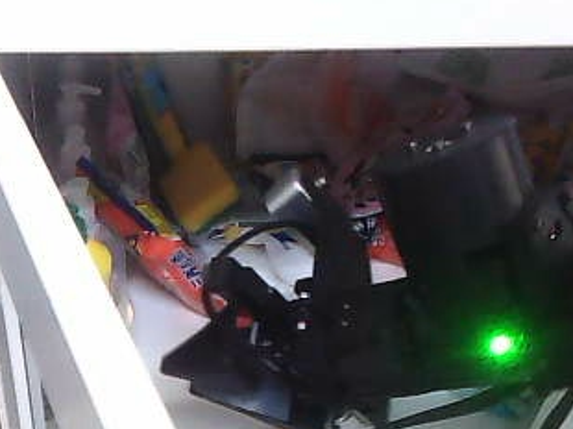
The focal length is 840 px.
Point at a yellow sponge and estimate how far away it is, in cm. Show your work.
Pixel: (200, 189)
Edge pixels: (170, 206), (223, 166)
Size in pixels = √((223 − 170)² + (206 − 166)²) = 66 px
Real size ≈ 7.5 cm
Depth = focal length × real size ÷ size in pixels = 840 × 7.5 ÷ 66 = 95.5 cm
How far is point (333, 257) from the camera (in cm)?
47.6
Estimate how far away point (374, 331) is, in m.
0.387
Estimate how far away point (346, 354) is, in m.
0.400
